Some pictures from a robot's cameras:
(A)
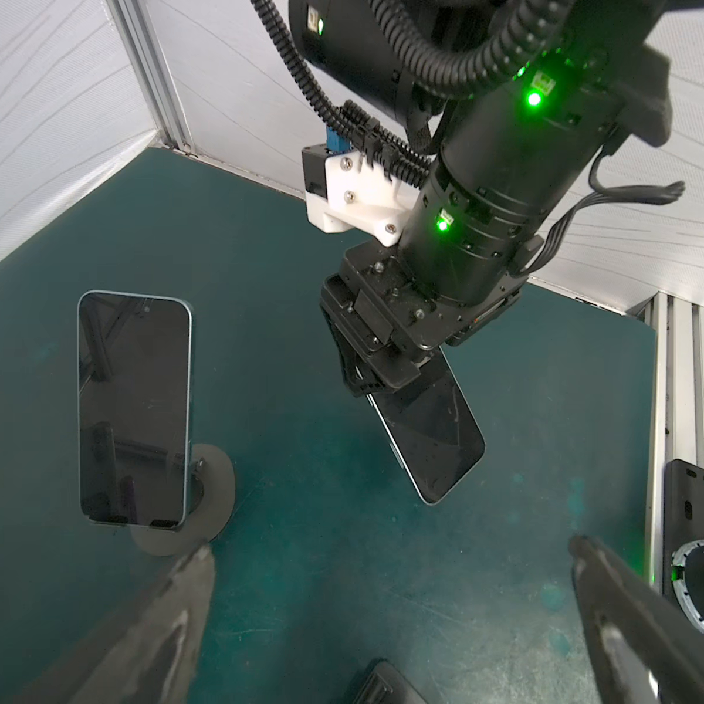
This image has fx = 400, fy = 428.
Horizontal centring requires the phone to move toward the right.
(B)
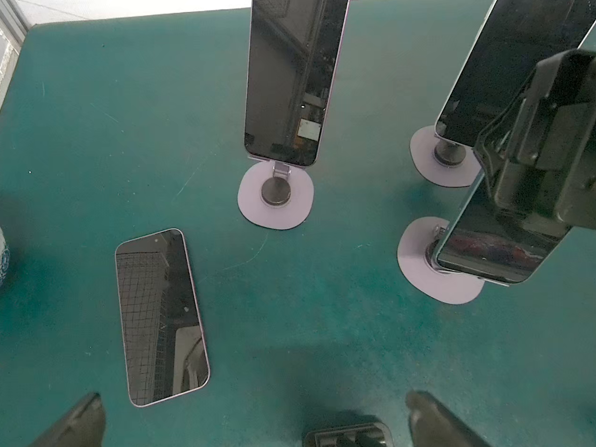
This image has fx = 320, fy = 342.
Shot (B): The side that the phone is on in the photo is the left.
